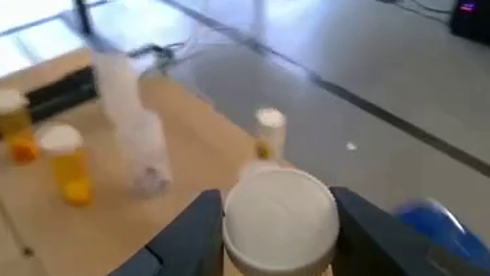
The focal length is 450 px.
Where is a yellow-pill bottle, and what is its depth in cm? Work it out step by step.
Position in the image: (61, 142)
Opposite edges: (54, 171), (85, 157)
Apparent size = sqrt((85 - 54)^2 + (171 - 157)^2) = 34 px
Actual size ≈ 2.3 cm
Distance = focal length * actual size / apparent size = 450 * 2.3 / 34 = 30.4 cm
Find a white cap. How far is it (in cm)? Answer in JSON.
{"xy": [280, 208], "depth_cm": 9.5}
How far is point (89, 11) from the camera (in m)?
2.955
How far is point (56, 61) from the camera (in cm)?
79.5
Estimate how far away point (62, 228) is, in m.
0.323
